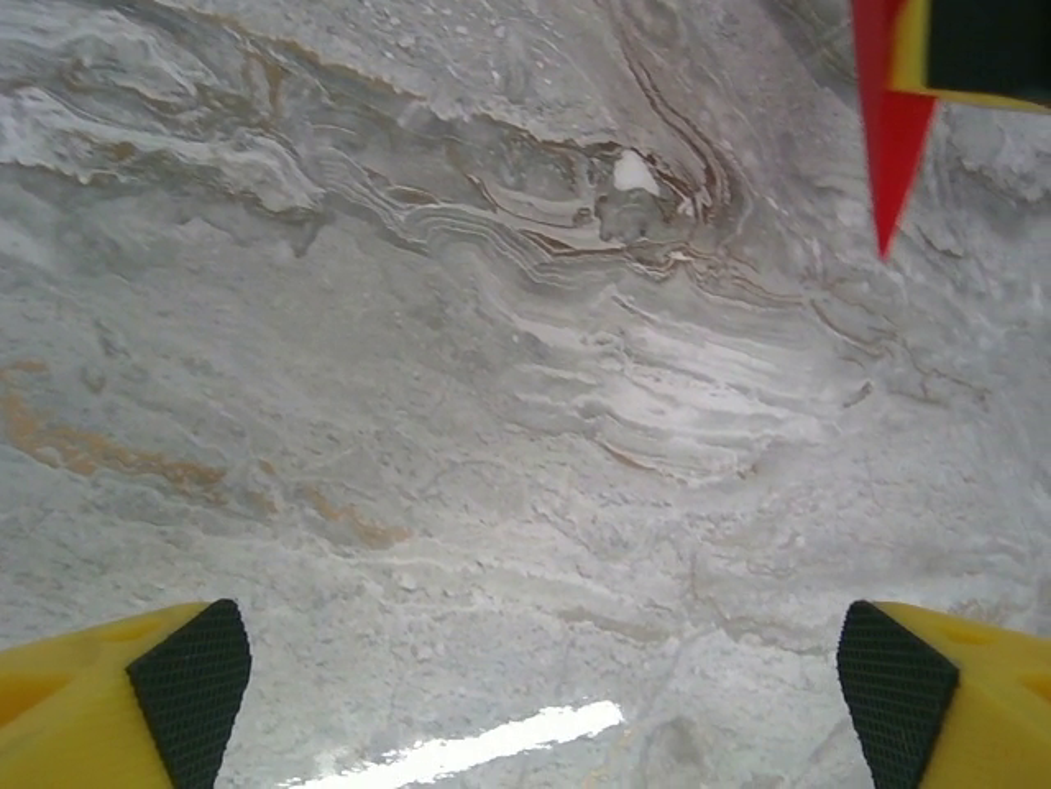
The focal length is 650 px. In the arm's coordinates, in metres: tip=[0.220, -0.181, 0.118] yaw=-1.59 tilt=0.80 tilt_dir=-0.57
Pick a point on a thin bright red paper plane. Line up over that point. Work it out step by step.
Thin bright red paper plane: at (895, 115)
Where the gripper would land: (367, 584)
Error right in the image ≈ 0.183 m
Error up in the image ≈ 0.175 m
Image right, in the arm's axes = (cos(yaw), sin(yaw)) = (cos(-1.59), sin(-1.59)) = (-0.019, -1.000)
Image up, in the arm's axes = (-sin(yaw), cos(yaw)) = (1.000, -0.019)
Move = error right × image right + error up × image up = 0.183 × (-0.019, -1.000) + 0.175 × (1.000, -0.019) = (0.172, -0.186) m
Goal = tip + move = (0.220, -0.181) + (0.172, -0.186) = (0.392, -0.367) m
Length of the move = √(0.172² + (-0.186)²) = 0.253 m
Already lined up (within 0.02 m)? 0.253 ≥ 0.02, so no
